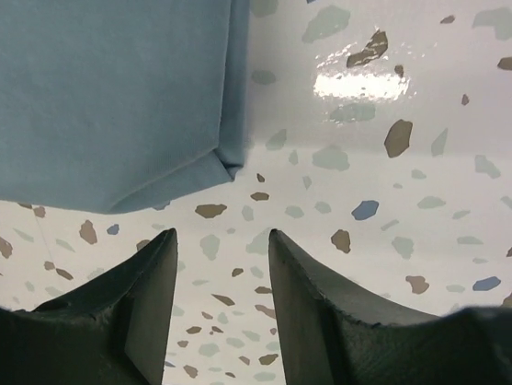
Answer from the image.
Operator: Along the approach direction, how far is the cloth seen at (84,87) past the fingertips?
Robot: 0.047 meters.
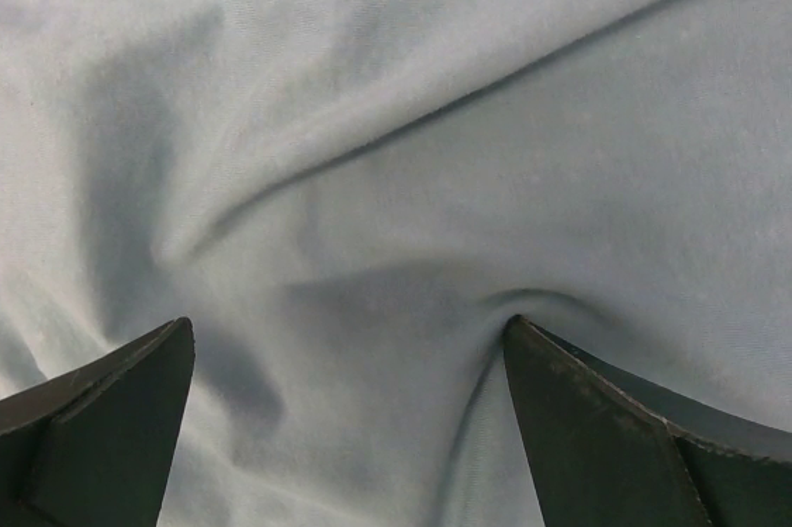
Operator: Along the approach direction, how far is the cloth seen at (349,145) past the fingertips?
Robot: 0.044 meters.
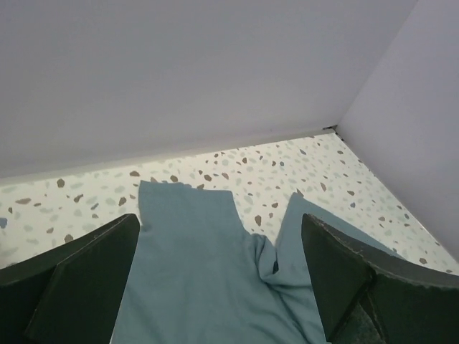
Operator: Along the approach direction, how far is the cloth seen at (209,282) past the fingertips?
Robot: 0.088 meters.
